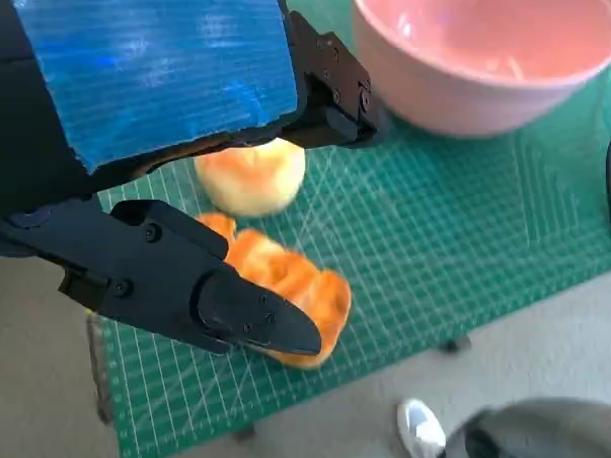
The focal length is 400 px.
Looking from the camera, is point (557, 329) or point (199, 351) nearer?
point (199, 351)

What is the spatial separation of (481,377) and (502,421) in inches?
16.79

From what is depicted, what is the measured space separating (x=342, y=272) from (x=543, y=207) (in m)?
0.176

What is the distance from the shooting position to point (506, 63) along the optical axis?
14.64 inches

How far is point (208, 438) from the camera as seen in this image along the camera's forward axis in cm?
21.9

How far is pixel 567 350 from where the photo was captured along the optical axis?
989 millimetres

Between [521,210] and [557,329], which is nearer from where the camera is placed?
[521,210]

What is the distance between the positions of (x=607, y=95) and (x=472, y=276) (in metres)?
0.269

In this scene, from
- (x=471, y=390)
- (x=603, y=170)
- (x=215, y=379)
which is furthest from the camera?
(x=471, y=390)

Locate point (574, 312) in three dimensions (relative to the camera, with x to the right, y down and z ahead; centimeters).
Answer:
(71.2, 22.2, 104.0)

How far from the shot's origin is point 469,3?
37.8 centimetres

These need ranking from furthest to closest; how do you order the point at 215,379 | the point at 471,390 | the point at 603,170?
the point at 471,390, the point at 603,170, the point at 215,379

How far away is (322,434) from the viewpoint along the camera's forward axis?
869 mm

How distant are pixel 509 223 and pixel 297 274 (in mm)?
189

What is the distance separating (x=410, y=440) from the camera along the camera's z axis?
845mm

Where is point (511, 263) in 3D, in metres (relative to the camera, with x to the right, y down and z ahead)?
(0.150, 0.025, 0.287)

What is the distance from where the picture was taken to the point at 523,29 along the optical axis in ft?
1.171

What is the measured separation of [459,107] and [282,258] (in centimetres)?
15.9

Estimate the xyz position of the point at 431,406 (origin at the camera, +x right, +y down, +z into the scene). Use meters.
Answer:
(0.289, 0.409, 0.907)

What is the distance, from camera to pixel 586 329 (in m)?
1.018

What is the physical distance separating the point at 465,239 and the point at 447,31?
23.0 centimetres

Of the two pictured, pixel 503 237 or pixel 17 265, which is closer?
pixel 503 237

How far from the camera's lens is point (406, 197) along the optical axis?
31.0 centimetres
